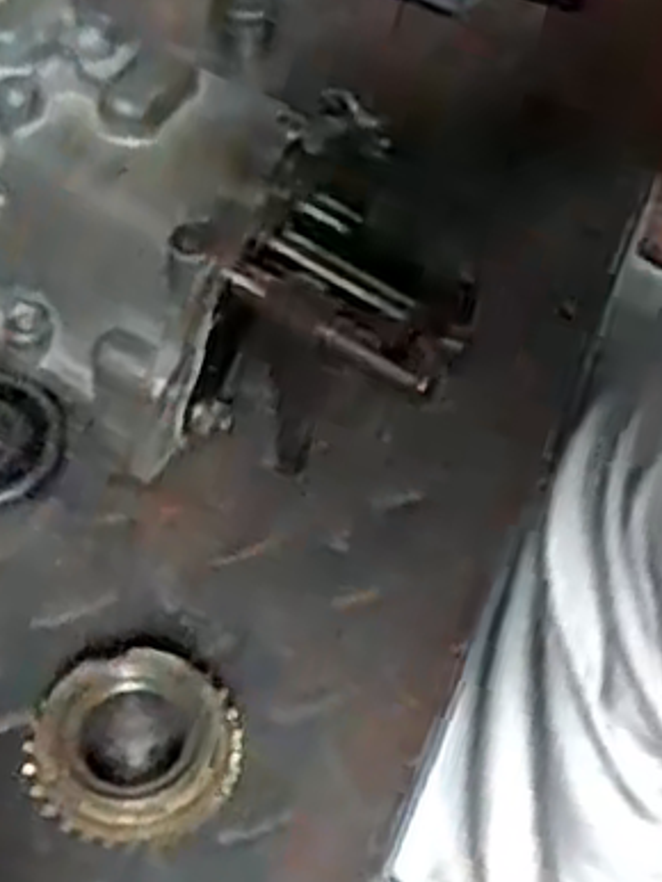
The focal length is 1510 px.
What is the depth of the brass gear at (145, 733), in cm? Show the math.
Opposite edges: (22, 746), (243, 746)
Physical size ≈ 6.0 cm
Size in pixels = 243 - 22 = 221 px
Distance = focal length · physical size / size in pixels = 1510 · 6.0 / 221 = 41.0 cm
